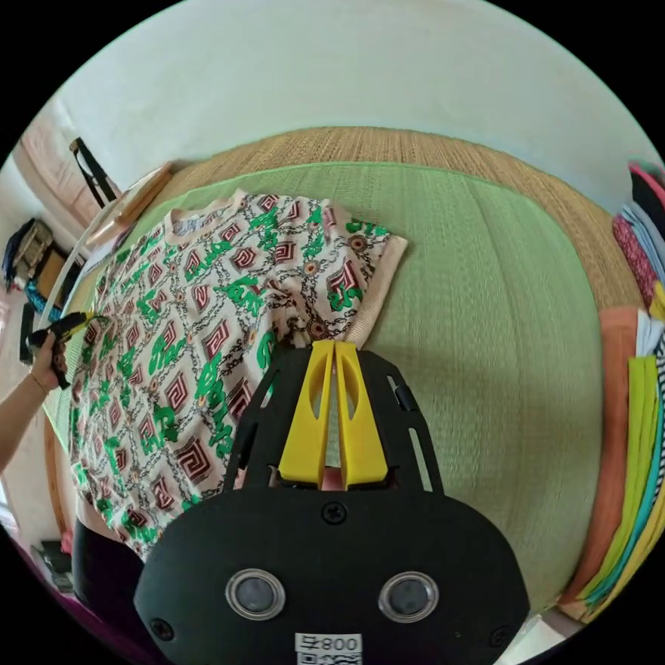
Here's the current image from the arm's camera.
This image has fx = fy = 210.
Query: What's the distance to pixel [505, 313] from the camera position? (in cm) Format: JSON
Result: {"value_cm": 20.9}
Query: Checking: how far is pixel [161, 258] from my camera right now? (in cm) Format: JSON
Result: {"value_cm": 35.5}
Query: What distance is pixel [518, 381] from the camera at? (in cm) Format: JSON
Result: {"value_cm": 17.7}
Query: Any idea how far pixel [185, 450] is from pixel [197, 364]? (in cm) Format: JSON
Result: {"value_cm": 11.1}
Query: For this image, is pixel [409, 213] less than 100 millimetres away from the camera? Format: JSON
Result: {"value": false}
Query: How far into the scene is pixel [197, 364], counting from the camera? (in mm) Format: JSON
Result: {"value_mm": 241}
